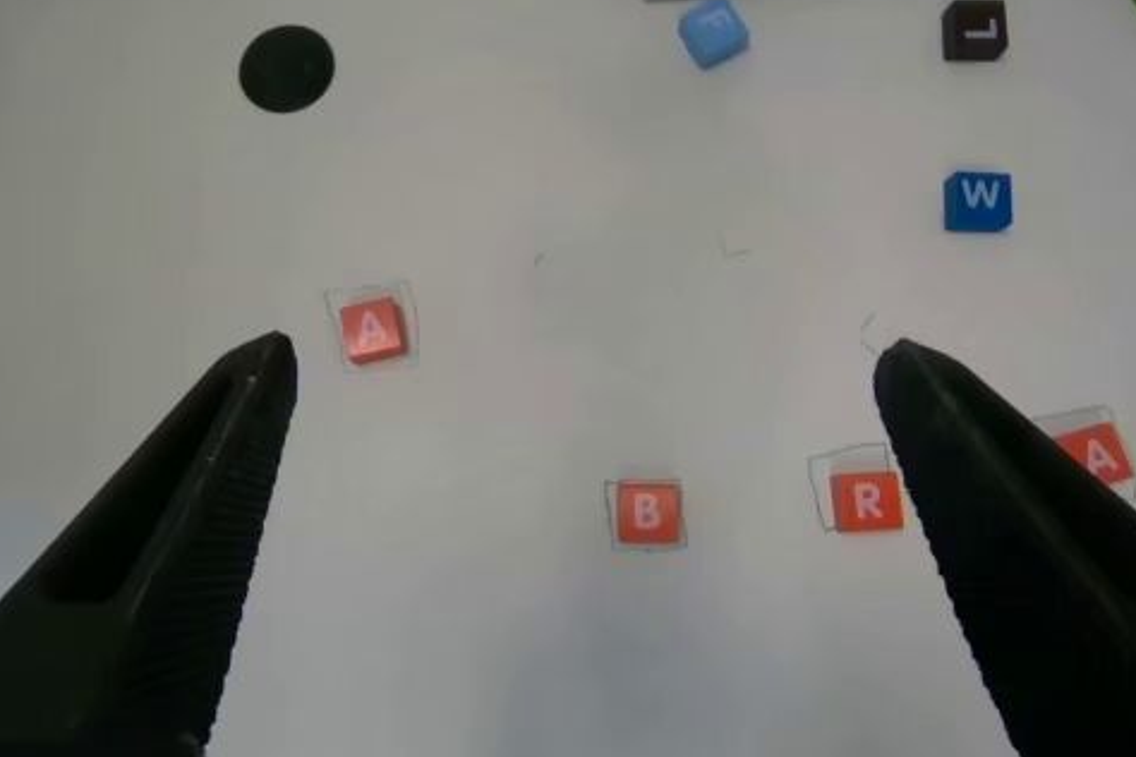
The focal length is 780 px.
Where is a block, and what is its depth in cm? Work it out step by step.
Pixel: (712, 29)
Edges: (686, 45), (739, 18)
Apparent span = √((739 - 686)² + (45 - 18)²) = 59 px
Actual span ≈ 3.3 cm
Depth = focal length · actual span / apparent span = 780 · 3.3 / 59 = 43.6 cm
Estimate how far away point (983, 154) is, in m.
0.438
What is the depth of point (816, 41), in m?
0.454
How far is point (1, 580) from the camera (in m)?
0.419
